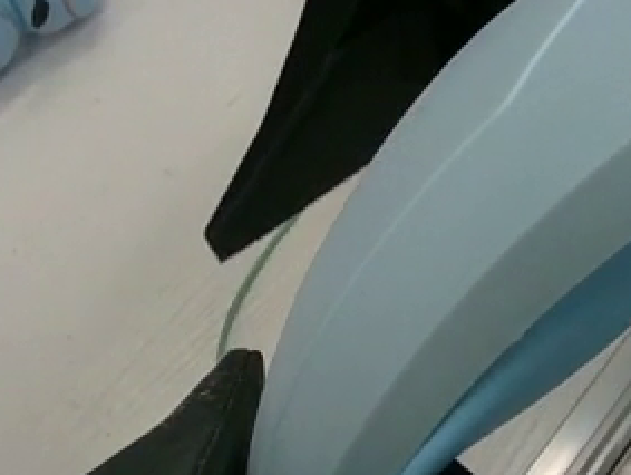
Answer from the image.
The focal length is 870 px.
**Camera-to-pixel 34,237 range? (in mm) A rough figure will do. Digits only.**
496

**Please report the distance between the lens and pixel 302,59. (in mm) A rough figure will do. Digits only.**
213

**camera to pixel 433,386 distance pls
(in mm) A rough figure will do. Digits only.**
76

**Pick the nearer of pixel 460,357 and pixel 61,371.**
pixel 460,357

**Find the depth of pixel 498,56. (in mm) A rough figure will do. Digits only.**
80

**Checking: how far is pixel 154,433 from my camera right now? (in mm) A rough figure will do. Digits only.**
104

